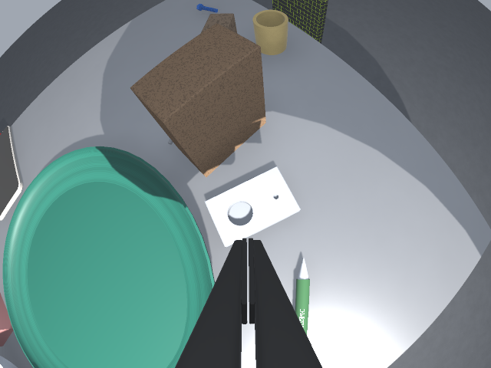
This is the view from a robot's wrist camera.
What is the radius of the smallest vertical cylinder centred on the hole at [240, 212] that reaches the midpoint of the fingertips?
3.5cm
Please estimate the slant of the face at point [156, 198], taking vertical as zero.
66 deg
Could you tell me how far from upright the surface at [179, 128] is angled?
0 deg
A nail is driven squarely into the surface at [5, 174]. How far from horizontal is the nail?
90 deg
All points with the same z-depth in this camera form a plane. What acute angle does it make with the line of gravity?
72 deg
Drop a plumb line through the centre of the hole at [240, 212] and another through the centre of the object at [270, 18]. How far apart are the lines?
19.8cm
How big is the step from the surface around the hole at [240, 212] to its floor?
0.8cm
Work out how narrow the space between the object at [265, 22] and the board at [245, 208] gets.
13.8cm
